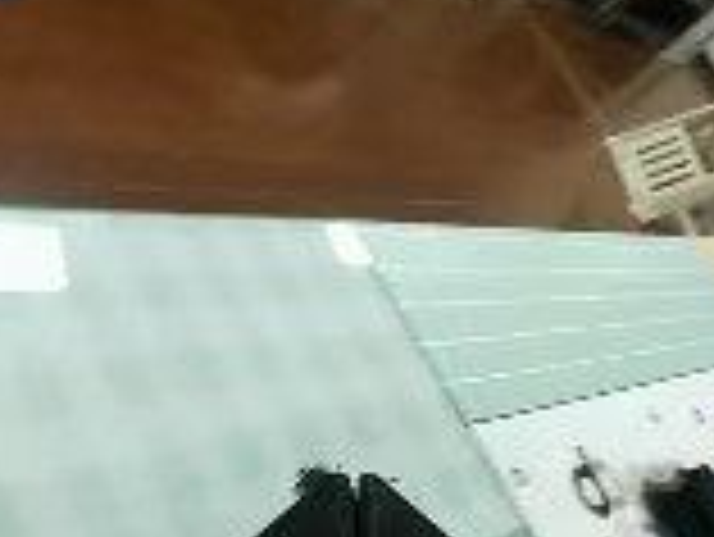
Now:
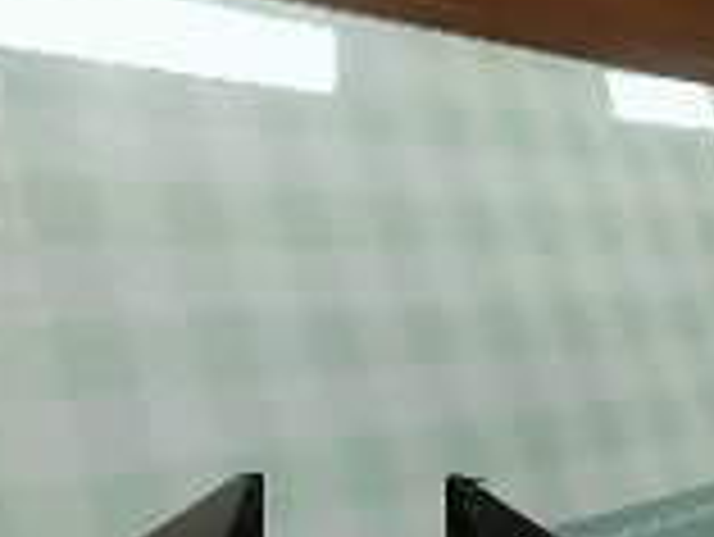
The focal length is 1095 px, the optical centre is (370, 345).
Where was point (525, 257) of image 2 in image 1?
[185, 402]
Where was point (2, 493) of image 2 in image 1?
out of view
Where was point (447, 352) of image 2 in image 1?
[115, 504]
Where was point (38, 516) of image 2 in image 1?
out of view
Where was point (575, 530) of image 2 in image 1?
out of view
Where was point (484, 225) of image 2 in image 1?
[137, 380]
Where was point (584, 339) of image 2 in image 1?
[259, 466]
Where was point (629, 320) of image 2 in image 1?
[304, 441]
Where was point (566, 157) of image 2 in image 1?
[214, 304]
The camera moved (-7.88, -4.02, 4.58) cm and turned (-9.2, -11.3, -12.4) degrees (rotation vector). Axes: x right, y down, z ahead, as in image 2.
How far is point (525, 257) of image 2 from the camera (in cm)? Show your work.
Same point in image 1: (185, 402)
Lens distortion: small
With the camera's turn undone = (185, 402) rotated by (9.2, 11.3, 12.4) degrees = (412, 209)
Shift in x = 412 − 525 = -113 px
Pixels from centre = 412 − 370 = 42 px
Depth = (focal length × move right − pixels from centre × move ahead) / shift = (1095 × (-7.88) − 42 × 4.58) / (-113) = (-8628.6 − 192.36) / (-113) = -8820.96 / (-113) = 78.1 cm
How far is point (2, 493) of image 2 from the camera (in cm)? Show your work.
Same point in image 1: out of view, so can't triangulate
Depth ≈ 48.0 cm
